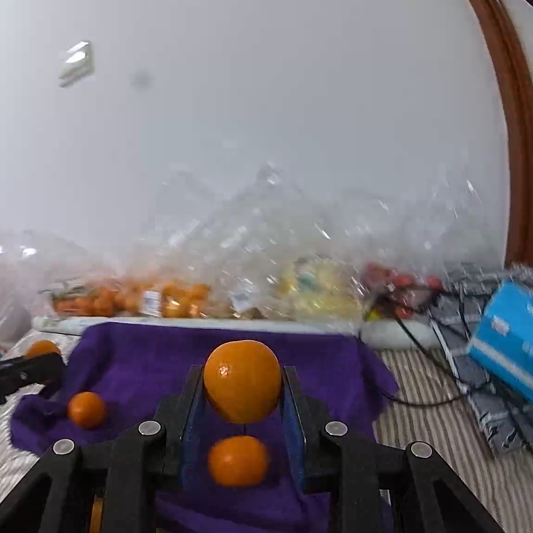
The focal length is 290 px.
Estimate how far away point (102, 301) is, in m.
0.476
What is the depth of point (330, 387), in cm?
25.5
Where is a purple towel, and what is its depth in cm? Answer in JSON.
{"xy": [132, 365], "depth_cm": 33.9}
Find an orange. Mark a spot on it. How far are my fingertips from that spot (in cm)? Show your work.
Where the fingertips would meet: at (245, 379), depth ≈ 12.9 cm
Orange: at (241, 371), depth ≈ 10.3 cm
Ahead = object depth − fingertip depth = 10.3 − 12.9 = -2.6 cm
Right of the fingertips ≈ -0.2 cm
Down from the fingertips ≈ -1.1 cm
Straight-line distance = √(ahead² + right² + down²) = √((-2.6)² + (-0.2)² + (-1.1)²) = 2.8 cm
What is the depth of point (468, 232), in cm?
32.3
